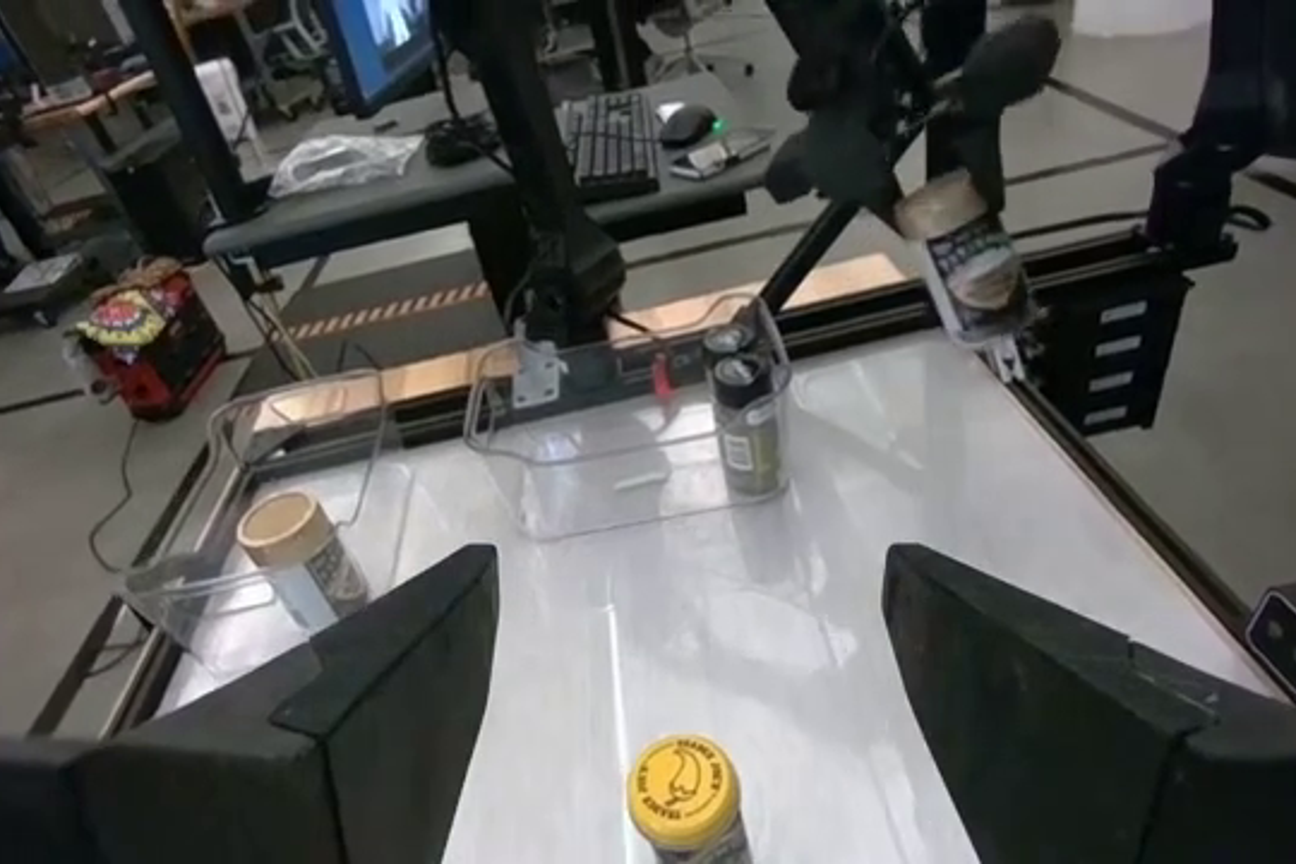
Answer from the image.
Tell me the width of the tan lid located at (284, 526) in the real world. I need it in cm.
Answer:
5.5 cm
